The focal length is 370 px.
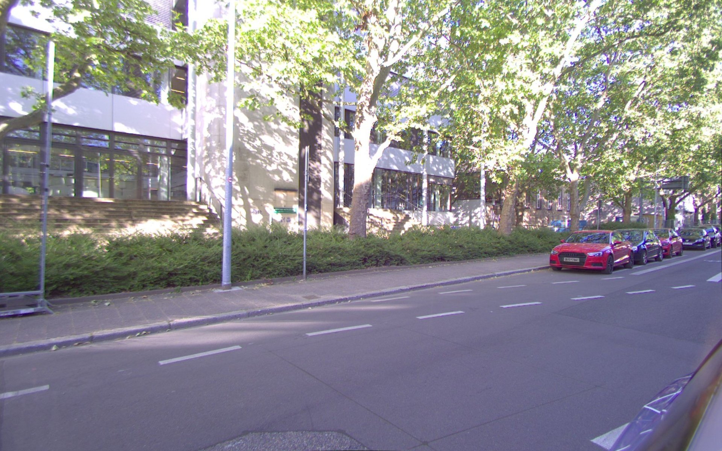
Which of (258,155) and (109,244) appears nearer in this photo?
(109,244)

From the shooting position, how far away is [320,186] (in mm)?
19371

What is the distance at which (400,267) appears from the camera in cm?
1164

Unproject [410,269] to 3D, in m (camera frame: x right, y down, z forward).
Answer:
(1.63, 1.41, 11.31)

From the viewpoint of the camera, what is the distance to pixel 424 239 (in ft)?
43.8

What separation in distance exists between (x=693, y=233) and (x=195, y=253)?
31.0 meters

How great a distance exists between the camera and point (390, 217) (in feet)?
71.8

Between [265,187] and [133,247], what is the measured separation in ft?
32.3

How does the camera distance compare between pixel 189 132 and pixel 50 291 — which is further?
pixel 189 132

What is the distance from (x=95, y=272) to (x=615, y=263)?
1433 cm

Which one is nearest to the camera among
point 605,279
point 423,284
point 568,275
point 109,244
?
point 109,244

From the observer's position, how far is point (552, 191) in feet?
154

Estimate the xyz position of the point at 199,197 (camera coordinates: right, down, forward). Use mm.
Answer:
(-6938, -1021, 16519)

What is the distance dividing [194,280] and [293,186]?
10.9 metres

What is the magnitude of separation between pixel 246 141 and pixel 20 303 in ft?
39.8

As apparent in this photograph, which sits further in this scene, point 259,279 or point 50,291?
point 259,279

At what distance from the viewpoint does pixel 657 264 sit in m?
14.5

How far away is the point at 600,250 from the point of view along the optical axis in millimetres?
11973

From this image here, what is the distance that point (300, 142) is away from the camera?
1863cm

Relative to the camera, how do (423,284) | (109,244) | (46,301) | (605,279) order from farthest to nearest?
1. (605,279)
2. (423,284)
3. (109,244)
4. (46,301)

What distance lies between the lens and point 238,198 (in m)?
16.7

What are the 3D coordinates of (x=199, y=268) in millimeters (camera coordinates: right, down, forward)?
(-3345, 967, 7983)

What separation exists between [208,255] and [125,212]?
24.0 ft
